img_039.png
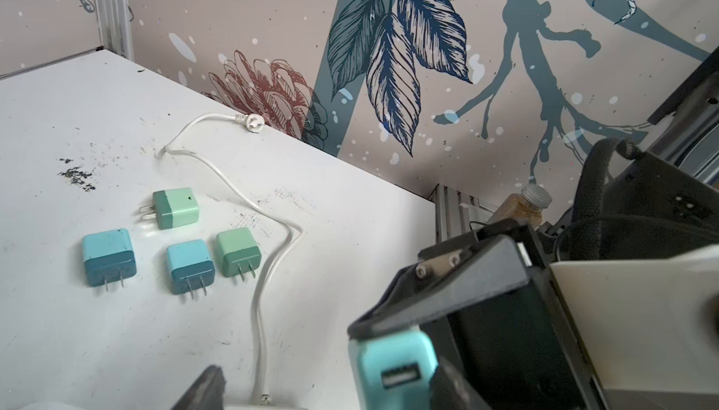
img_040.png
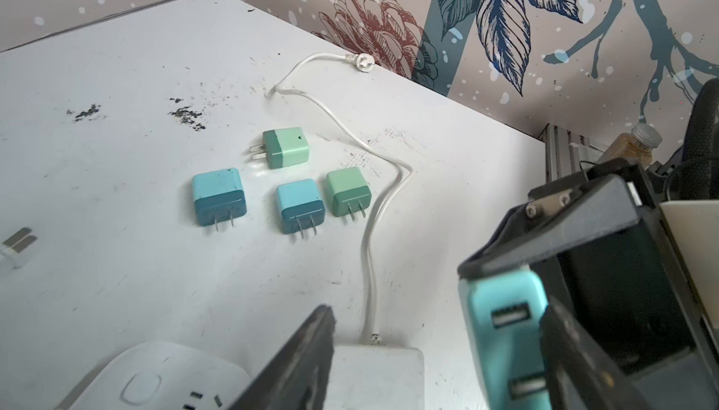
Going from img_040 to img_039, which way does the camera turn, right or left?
right
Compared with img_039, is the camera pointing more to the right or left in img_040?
left
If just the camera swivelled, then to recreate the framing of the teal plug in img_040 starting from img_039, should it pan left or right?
left
